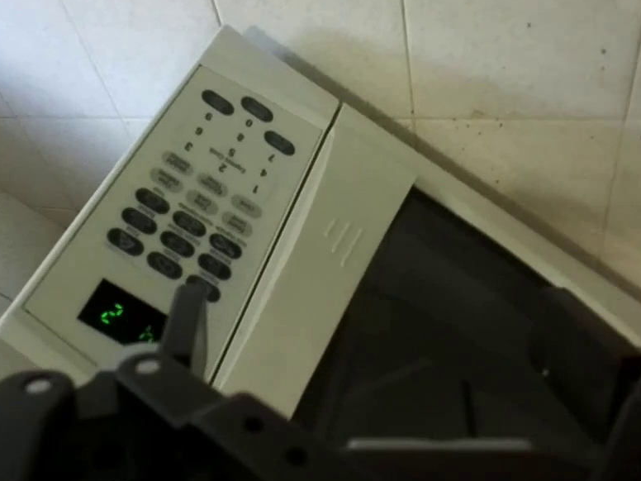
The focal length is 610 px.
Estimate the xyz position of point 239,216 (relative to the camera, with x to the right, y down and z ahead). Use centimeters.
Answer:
(-3.7, -1.1, 27.1)

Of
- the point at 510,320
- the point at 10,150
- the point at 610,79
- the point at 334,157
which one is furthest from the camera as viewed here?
the point at 10,150

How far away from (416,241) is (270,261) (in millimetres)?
114

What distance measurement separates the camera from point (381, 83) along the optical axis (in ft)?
1.157

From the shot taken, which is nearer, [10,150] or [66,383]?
[66,383]

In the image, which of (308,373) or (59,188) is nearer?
(308,373)

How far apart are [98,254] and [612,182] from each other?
285 millimetres

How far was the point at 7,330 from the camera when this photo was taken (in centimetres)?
20.1

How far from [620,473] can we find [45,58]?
1.424ft

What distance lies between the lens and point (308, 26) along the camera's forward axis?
1.111 ft

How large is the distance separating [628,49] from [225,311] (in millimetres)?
225

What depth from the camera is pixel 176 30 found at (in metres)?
0.365

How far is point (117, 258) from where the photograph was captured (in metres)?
0.233

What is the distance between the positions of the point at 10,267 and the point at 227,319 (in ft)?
1.232

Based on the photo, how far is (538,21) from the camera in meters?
0.305

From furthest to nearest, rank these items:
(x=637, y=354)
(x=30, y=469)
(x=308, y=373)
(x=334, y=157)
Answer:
(x=334, y=157) > (x=308, y=373) > (x=637, y=354) > (x=30, y=469)

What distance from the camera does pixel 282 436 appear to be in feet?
0.291

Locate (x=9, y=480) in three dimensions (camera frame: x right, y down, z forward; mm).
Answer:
(-44, 34, 81)

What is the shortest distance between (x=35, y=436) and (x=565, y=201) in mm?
350

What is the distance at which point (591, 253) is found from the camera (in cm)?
40.4

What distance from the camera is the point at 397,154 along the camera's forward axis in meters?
0.339

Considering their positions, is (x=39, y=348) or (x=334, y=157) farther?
(x=334, y=157)

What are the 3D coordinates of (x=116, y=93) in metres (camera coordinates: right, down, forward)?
(-0.145, -0.105, 0.418)
